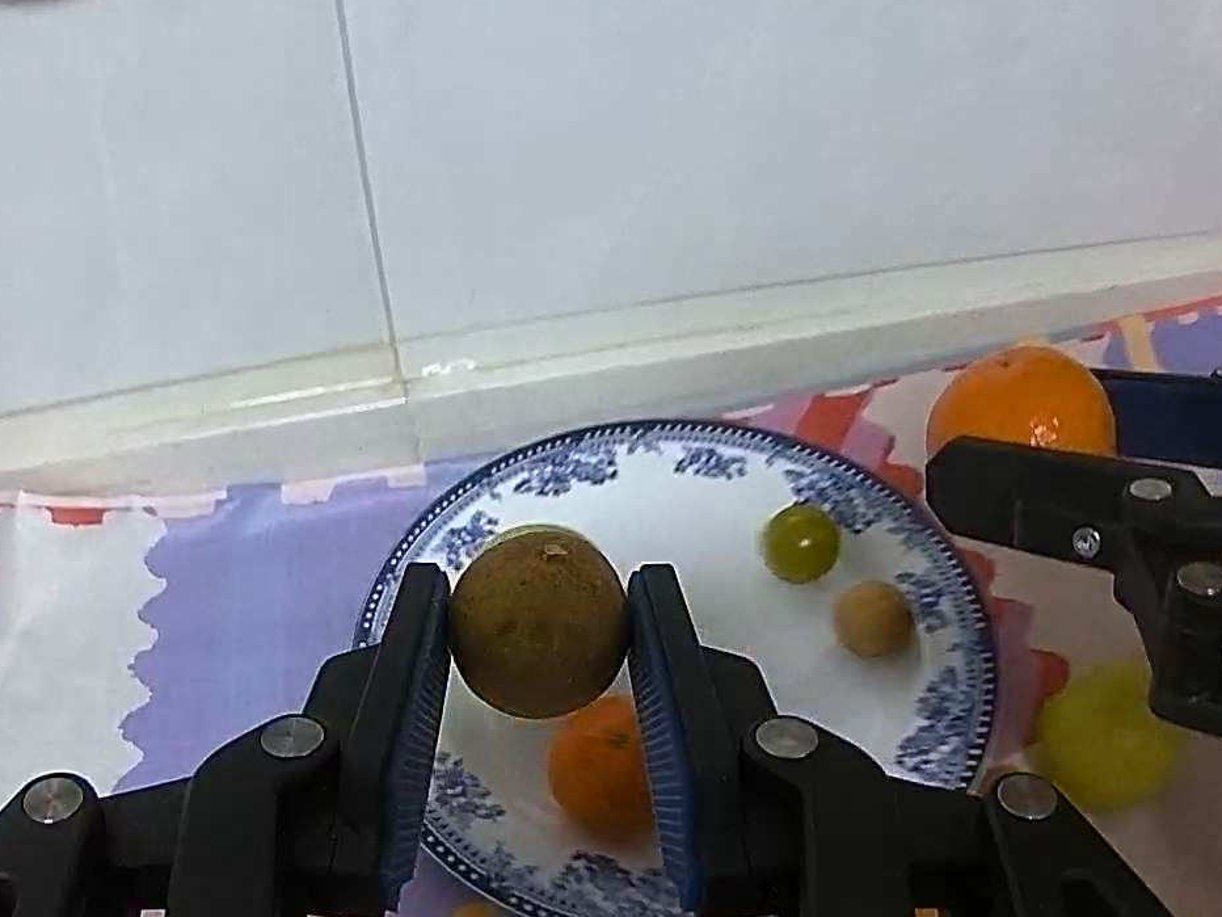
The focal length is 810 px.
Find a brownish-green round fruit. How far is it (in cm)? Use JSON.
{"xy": [539, 622], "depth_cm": 10.9}
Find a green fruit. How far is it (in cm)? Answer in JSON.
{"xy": [799, 545], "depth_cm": 27.2}
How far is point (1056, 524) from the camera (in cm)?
10.7
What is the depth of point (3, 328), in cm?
28.3
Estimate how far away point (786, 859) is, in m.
0.07
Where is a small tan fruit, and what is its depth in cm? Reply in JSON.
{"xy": [873, 615], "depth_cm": 24.0}
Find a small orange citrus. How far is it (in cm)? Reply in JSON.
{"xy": [599, 768], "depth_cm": 19.6}
